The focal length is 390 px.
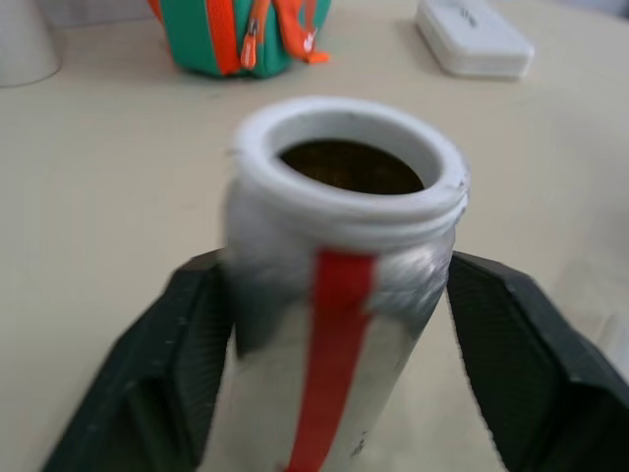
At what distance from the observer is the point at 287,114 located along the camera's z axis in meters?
0.076

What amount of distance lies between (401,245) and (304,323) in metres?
0.021

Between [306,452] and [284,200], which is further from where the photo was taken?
[306,452]

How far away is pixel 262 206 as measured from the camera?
62 millimetres

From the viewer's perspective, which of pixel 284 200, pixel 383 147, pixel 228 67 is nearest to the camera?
pixel 284 200

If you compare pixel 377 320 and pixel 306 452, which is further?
pixel 306 452

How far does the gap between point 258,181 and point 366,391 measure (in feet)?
0.164

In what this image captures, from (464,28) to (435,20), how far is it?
37 mm

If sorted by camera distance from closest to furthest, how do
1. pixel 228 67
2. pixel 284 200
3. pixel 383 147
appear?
pixel 284 200
pixel 383 147
pixel 228 67

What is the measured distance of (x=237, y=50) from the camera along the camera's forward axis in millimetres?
317

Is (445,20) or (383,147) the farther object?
(445,20)

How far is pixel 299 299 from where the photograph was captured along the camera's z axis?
0.064m

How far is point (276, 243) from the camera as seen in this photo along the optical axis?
0.204ft

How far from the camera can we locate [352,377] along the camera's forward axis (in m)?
0.075

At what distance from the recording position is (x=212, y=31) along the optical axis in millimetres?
302

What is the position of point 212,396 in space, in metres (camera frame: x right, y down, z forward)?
(-0.018, 0.029, 0.070)

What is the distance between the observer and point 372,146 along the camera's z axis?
0.265 feet

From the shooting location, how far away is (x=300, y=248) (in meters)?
0.060

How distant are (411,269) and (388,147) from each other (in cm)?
2.9

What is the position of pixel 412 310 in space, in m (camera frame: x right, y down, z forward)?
(0.018, 0.013, 0.070)

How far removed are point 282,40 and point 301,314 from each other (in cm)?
32.2

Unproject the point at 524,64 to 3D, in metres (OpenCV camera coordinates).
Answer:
(0.213, -0.174, 0.383)

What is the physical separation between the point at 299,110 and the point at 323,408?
0.061 m
